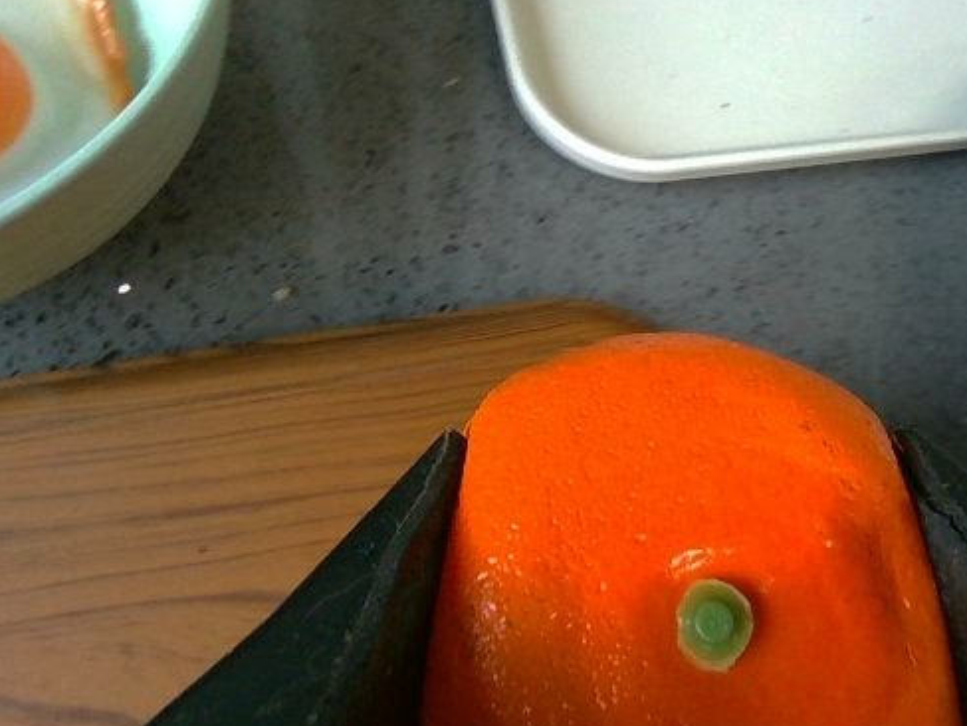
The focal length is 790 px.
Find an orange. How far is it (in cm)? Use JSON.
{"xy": [672, 494], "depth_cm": 8.1}
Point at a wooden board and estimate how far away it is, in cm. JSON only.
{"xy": [153, 500], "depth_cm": 13.6}
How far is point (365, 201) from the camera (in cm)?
17.7
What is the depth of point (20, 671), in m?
0.12
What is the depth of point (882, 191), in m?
0.21
